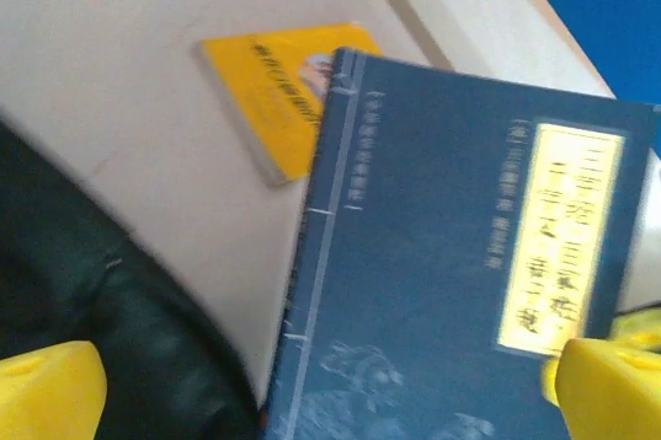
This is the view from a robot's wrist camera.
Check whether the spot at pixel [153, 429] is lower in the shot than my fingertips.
Yes.
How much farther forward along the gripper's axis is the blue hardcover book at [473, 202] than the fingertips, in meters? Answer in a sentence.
Depth-wise, along the approach, the blue hardcover book at [473, 202] lies in front of the fingers by 0.099 m.
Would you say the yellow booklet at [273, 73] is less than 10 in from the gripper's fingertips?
no
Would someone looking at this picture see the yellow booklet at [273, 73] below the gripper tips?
No.
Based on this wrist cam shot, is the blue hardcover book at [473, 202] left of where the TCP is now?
no
